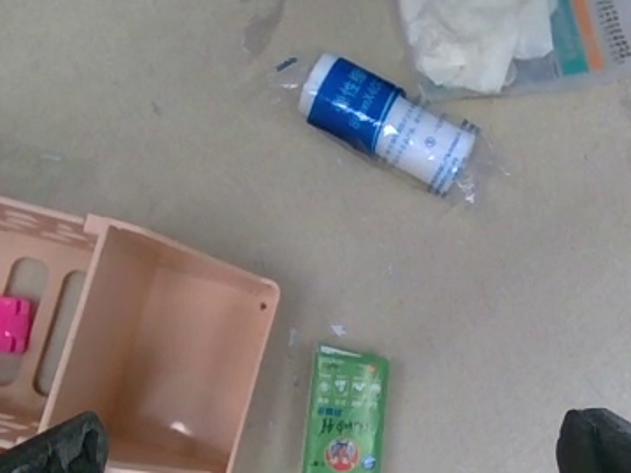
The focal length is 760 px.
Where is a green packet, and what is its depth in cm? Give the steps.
Pixel: (346, 388)
Endpoints: (309, 411), (382, 417)
Size in the image = sqrt((382 - 309)^2 + (417 - 411)^2) = 73 px
Actual size: about 3.3 cm
Depth = focal length * actual size / size in the image = 760 * 3.3 / 73 = 34.4 cm
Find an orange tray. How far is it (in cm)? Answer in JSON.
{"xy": [149, 331], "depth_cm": 34.2}
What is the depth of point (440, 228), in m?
0.37
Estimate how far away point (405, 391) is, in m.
0.36
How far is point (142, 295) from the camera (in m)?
0.33
